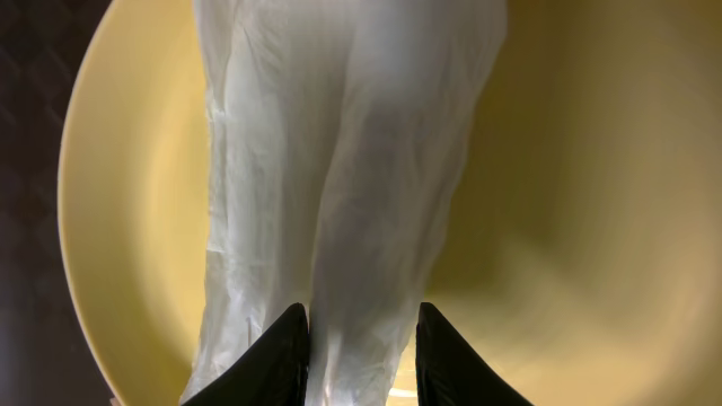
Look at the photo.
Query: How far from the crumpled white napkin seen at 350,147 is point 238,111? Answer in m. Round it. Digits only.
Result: 0.03
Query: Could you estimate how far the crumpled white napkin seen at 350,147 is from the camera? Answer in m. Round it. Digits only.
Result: 0.09
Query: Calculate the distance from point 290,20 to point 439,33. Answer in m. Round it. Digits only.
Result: 0.04
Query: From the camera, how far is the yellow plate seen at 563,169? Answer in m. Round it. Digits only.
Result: 0.10
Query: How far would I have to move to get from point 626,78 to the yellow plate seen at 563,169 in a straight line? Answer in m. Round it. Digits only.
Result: 0.03
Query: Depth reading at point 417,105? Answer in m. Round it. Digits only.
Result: 0.09
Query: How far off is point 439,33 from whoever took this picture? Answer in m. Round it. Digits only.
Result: 0.09
